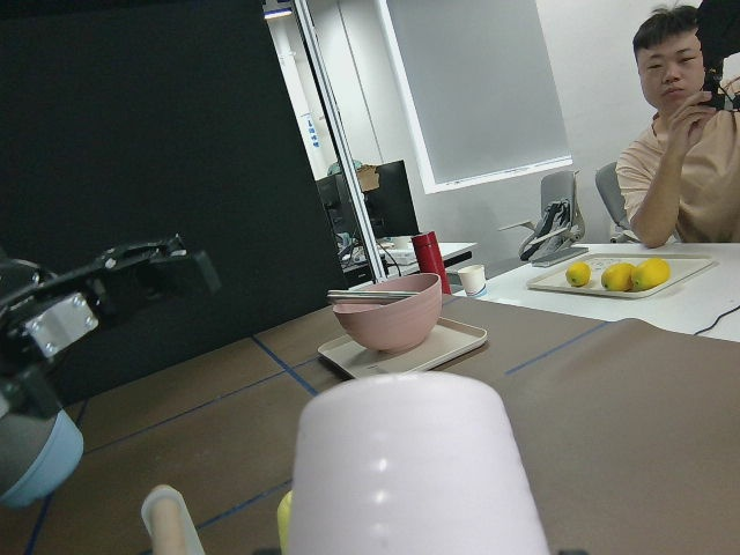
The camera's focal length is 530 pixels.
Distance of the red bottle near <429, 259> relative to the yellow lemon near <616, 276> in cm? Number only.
44.4
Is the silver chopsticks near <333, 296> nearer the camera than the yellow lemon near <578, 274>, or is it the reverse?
silver chopsticks
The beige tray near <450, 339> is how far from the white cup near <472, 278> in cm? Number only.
55.6
